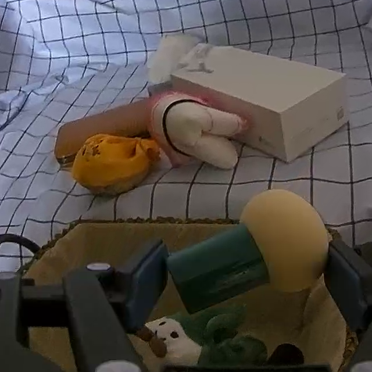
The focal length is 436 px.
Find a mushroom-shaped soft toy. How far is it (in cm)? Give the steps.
Pixel: (255, 254)
Endpoints: (179, 293), (322, 222)
Span in pixels = √((322 − 179)² + (293 − 222)²) = 160 px
True span ≈ 4.6 cm
Depth = focal length × true span / span in pixels = 436 × 4.6 / 160 = 12.5 cm
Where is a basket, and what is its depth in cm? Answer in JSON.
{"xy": [63, 242], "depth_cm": 33.3}
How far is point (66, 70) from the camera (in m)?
0.658
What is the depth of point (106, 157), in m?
0.372
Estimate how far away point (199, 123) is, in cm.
35.7
